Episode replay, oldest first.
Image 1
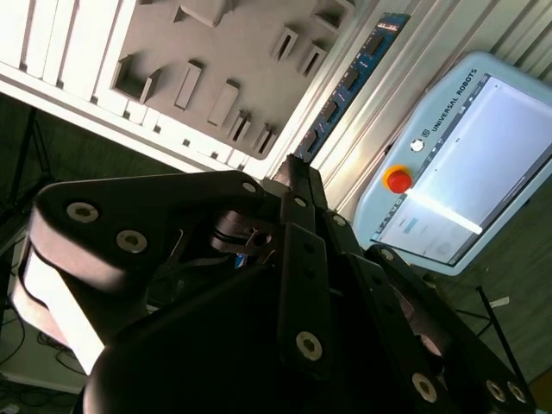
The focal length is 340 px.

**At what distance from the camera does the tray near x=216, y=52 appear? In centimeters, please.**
It's about 38.5 cm away.

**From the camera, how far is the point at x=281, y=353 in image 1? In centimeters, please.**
I'd say 6.3 cm.

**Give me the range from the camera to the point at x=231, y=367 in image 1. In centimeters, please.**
Roughly 6.1 cm from the viewpoint.

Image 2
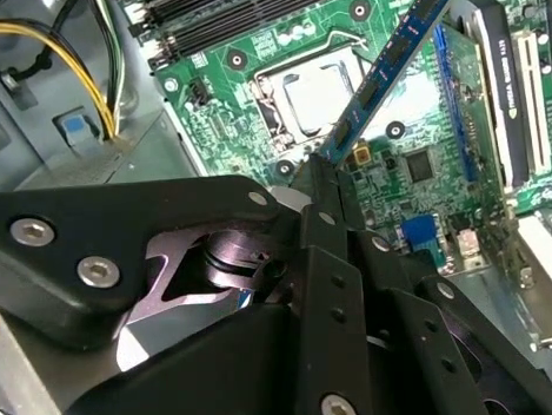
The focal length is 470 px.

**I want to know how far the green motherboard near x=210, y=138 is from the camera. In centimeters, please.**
It's 30.2 cm away.

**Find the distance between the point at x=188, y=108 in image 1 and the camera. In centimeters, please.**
It's about 41.7 cm away.

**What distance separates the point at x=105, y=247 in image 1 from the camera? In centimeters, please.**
Roughly 6.7 cm.

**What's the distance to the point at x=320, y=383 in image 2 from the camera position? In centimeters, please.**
6.5 cm, roughly.

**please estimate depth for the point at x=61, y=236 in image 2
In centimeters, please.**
Its depth is about 7.6 cm.

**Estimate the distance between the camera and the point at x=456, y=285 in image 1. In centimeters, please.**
182.2 cm, roughly.

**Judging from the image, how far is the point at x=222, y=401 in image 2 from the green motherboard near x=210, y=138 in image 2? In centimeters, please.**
Somewhere around 25.1 cm.

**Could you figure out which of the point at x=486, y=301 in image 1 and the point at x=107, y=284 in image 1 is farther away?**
I'd go with the point at x=486, y=301 in image 1.

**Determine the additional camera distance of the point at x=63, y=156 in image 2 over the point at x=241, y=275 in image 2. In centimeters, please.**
Roughly 19.3 cm farther from the camera.

